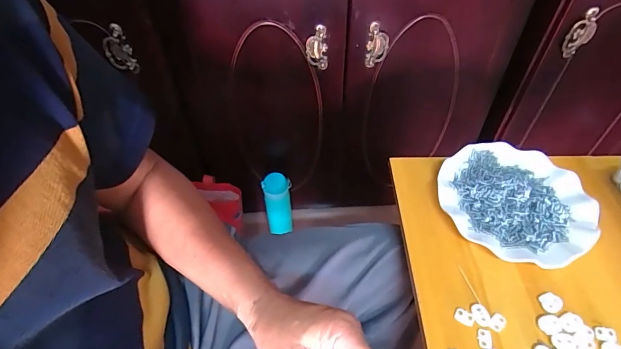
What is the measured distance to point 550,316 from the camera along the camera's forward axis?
15.20 inches

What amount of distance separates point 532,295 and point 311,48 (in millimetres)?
526

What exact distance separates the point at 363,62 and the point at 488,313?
1.644 ft

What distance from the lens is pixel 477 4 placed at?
2.087 feet

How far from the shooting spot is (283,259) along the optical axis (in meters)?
0.514

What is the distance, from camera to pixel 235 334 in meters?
0.457

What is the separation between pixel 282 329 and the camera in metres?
0.301

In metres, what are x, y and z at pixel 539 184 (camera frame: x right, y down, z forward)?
(0.301, 0.013, 0.487)

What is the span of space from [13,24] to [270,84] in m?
0.547

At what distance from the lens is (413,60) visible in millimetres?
759

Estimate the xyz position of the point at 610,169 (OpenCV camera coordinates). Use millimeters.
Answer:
(424, -8, 523)

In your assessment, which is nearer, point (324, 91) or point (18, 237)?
point (18, 237)

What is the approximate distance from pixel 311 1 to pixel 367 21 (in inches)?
4.28

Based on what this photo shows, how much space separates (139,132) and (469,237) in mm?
381

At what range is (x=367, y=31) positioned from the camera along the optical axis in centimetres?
67.9

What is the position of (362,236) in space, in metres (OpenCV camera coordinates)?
(0.072, 0.085, 0.512)

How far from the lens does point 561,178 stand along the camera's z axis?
0.488 metres

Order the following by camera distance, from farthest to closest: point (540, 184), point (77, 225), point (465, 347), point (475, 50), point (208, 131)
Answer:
point (208, 131)
point (475, 50)
point (540, 184)
point (465, 347)
point (77, 225)

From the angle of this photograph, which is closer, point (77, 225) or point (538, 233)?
point (77, 225)

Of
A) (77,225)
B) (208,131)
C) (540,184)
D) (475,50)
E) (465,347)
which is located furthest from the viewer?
(208,131)

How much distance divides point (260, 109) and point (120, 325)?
0.534 m

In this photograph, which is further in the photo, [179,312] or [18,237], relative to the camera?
[179,312]

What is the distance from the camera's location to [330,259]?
49.9 cm
